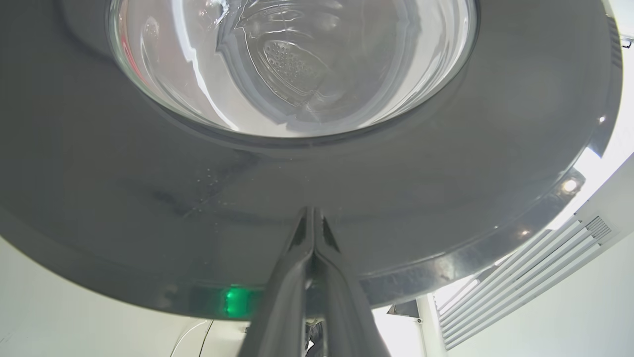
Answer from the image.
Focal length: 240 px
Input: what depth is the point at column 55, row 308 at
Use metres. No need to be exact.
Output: About 0.45 m from the camera.
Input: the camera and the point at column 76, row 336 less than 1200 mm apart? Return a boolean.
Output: true
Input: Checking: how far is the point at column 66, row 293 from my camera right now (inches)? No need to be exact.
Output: Around 19 in.
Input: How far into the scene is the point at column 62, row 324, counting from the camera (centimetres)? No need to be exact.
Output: Estimated at 47 cm.
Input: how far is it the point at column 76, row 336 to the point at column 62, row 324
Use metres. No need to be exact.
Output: About 0.06 m apart.
